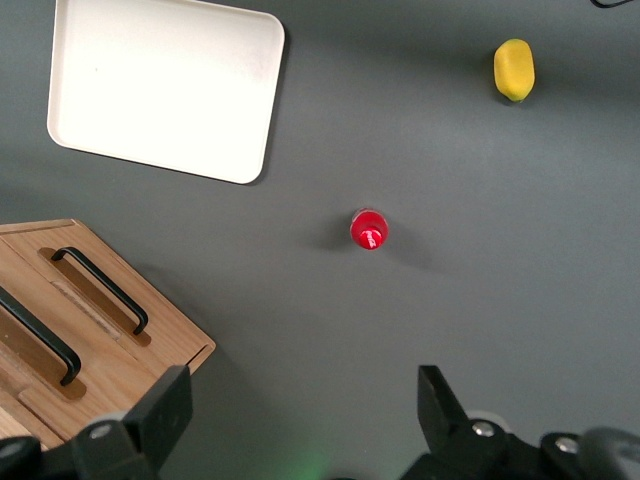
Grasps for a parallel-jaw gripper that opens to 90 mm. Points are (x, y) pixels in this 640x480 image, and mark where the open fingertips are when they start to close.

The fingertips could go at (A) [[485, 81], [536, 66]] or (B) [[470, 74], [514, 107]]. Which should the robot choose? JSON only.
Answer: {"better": "A", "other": "slips"}

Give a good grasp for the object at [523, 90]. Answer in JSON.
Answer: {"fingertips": [[486, 55], [535, 86]]}

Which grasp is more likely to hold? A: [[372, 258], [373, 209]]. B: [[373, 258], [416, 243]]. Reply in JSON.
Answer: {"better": "A", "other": "slips"}

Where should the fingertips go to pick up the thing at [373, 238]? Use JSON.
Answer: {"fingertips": [[339, 236], [397, 227]]}

